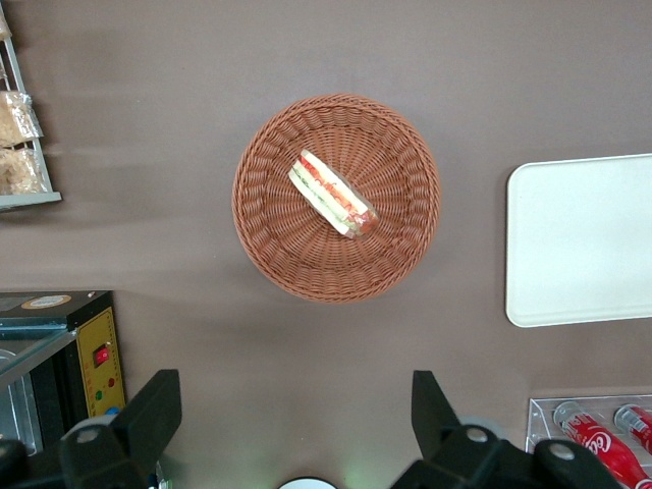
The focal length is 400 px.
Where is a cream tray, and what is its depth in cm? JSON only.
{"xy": [580, 238], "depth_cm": 62.3}
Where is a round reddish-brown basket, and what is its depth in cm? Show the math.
Location: (265, 234)
Opposite edges: (262, 273), (410, 125)
Apparent size = sqrt((410 - 262)^2 + (273 - 125)^2) = 209 px
Actual size ≈ 29.2 cm
Distance from the camera = focal length * actual size / apparent size = 400 * 29.2 / 209 = 55.9 cm
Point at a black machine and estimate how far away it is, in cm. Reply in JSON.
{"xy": [61, 345], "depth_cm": 50.8}
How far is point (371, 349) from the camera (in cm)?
66.0
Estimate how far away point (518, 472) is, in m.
0.098
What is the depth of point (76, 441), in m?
0.101
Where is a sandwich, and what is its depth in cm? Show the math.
Location: (331, 194)
Opposite edges: (296, 161), (367, 231)
Apparent size = sqrt((367 - 296)^2 + (231 - 161)^2) = 100 px
Actual size ≈ 13.4 cm
Distance from the camera = focal length * actual size / apparent size = 400 * 13.4 / 100 = 53.6 cm
